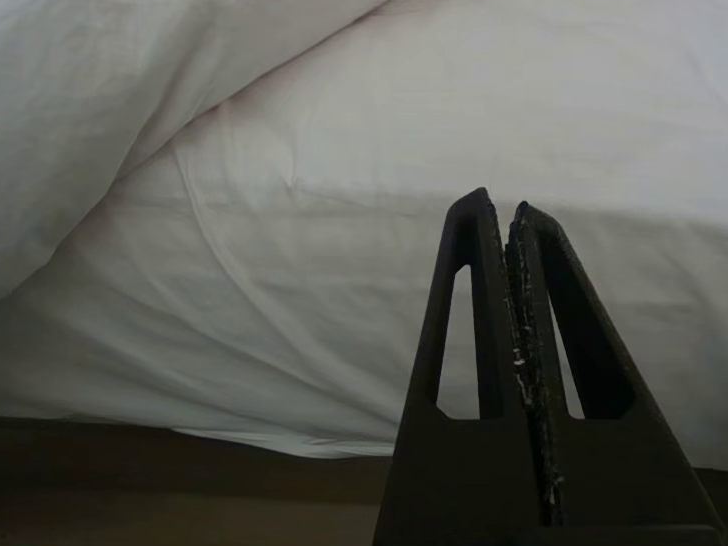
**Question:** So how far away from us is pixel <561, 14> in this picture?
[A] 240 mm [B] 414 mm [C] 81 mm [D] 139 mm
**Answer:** B

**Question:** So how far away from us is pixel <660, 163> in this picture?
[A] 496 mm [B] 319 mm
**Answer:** B

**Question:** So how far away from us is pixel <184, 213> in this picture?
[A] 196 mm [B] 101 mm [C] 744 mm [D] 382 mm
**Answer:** D

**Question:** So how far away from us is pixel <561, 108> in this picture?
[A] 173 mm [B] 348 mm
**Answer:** B

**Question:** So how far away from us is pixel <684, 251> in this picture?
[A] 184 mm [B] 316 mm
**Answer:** B

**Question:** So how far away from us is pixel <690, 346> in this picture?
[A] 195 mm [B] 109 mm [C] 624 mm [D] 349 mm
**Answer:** D

